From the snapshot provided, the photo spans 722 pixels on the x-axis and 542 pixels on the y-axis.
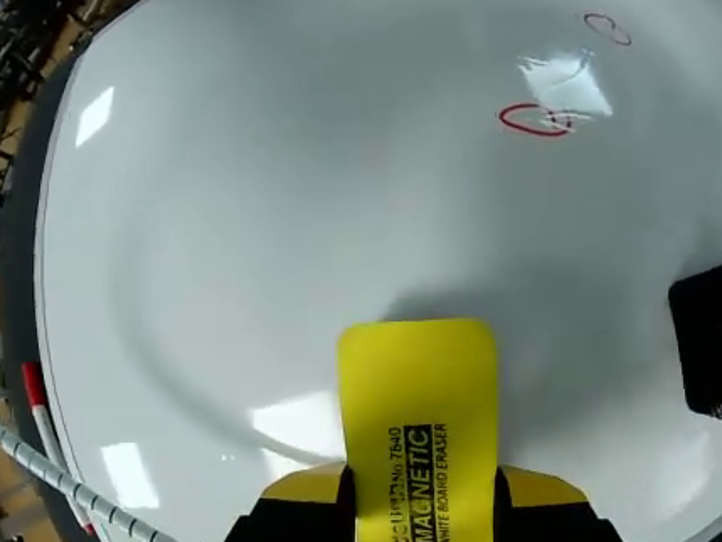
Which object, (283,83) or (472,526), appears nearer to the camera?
(472,526)

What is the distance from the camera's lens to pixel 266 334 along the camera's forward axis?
0.153 metres

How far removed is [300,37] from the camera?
18.2cm

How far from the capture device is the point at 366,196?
15.5cm

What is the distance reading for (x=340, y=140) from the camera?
0.533ft

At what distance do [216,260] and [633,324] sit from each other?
0.654 feet

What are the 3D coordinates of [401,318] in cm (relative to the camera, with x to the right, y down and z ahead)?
(1.6, 2.0, 14.4)

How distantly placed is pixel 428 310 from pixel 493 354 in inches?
2.01

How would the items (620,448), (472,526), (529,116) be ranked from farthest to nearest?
(529,116)
(620,448)
(472,526)

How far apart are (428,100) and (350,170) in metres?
0.053

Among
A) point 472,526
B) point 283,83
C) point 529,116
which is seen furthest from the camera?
point 283,83

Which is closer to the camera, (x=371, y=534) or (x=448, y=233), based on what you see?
(x=371, y=534)

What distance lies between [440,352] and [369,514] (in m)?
0.053

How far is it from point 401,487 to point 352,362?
0.038 metres

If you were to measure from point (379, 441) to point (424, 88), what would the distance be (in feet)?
0.520

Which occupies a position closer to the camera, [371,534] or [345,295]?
[371,534]

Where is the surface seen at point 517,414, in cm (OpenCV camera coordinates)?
(6.4, 6.0, 12.9)

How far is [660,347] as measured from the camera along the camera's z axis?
120 mm

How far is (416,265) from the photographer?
0.146 metres

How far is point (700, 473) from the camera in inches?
3.94

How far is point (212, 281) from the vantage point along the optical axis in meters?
0.163

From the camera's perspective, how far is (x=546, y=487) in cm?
7.0

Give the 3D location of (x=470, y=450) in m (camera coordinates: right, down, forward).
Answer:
(0.029, 0.049, 0.085)
